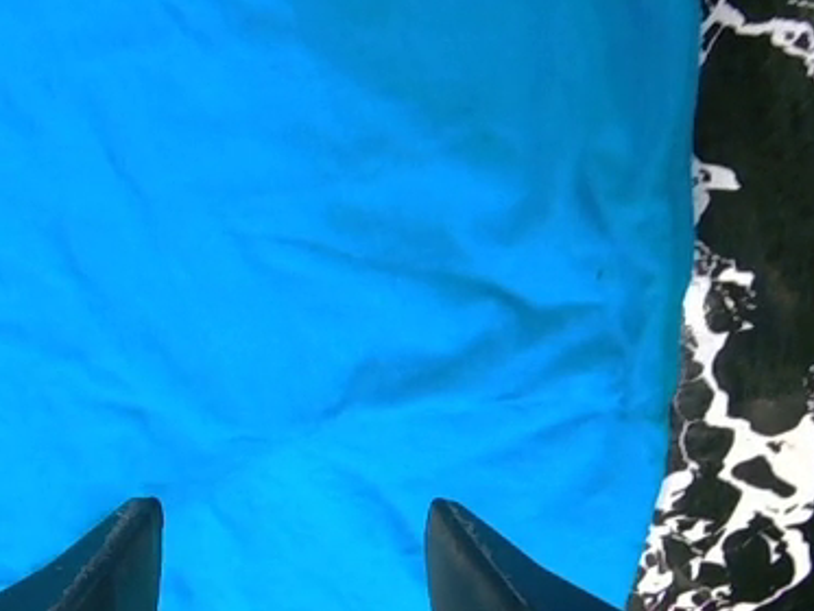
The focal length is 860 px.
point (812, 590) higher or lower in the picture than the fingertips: lower
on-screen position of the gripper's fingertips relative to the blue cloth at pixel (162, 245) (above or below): below
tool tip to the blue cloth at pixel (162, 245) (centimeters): 13.7
